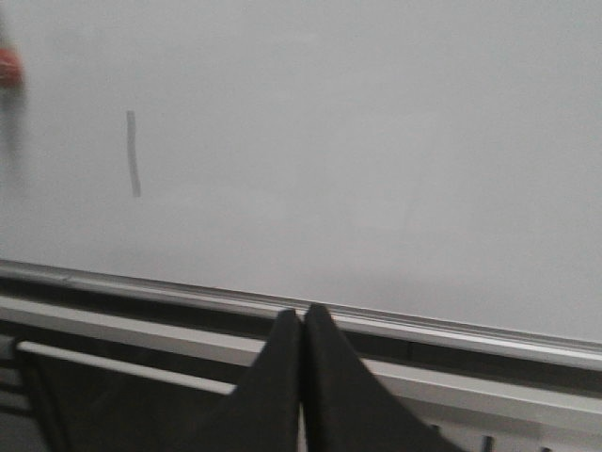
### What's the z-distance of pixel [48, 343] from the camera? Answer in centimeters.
Approximately 50.4 centimeters.

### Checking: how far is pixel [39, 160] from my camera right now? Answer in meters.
It's about 0.385 meters away.

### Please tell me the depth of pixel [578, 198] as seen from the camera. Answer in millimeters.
That's 260 millimeters.

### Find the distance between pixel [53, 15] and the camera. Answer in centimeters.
It's roughly 32.4 centimeters from the lens.

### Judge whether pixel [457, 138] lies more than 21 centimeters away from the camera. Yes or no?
yes

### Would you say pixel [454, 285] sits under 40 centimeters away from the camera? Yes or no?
yes

